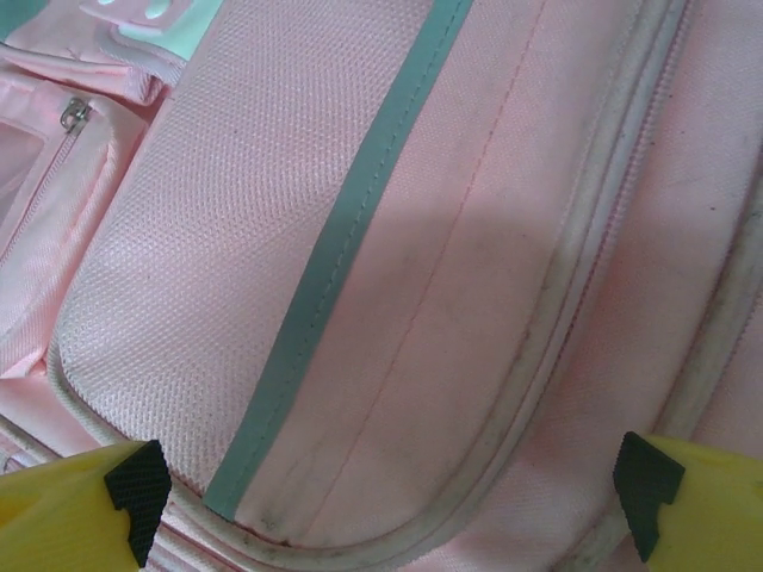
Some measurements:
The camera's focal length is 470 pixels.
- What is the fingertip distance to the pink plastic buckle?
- 20.7 centimeters
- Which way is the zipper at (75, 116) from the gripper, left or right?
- Left
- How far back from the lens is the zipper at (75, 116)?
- 18.0 centimeters
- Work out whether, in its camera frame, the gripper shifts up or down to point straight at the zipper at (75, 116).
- Up
